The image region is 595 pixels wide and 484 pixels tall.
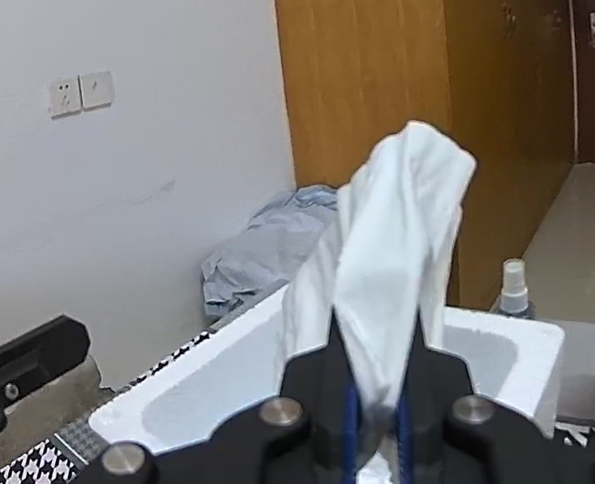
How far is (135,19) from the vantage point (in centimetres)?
118.7

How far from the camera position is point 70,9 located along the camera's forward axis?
1039 millimetres

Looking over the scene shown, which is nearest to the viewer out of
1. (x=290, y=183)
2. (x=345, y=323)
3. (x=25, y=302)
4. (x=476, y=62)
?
(x=345, y=323)

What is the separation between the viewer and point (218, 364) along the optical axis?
0.274 meters

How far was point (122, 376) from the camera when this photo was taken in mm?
1315

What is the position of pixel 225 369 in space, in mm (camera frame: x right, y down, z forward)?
(-41, 70, 277)

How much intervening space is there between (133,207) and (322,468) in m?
1.291

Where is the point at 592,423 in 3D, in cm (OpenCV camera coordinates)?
(23.6, 16.0, 35.7)

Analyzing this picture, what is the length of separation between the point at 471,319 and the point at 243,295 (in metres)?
1.124

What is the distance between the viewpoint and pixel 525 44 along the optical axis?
2.006 meters

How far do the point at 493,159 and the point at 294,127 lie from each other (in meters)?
0.717

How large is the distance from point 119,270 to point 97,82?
18.46 inches

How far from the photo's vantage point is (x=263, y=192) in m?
1.678

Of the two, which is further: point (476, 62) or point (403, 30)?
point (476, 62)

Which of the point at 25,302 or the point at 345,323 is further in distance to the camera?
the point at 25,302

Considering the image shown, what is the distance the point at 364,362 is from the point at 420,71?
1406 millimetres

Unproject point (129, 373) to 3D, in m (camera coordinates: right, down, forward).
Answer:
(-0.465, 0.365, 1.333)

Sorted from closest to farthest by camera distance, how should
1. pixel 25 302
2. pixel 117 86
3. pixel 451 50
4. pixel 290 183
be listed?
pixel 25 302, pixel 117 86, pixel 451 50, pixel 290 183

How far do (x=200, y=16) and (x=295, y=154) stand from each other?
595 mm

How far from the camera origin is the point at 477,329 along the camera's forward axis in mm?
257

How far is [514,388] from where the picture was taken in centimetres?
20.5

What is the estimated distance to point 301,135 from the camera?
1708mm

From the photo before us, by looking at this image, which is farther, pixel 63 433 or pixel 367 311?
pixel 63 433
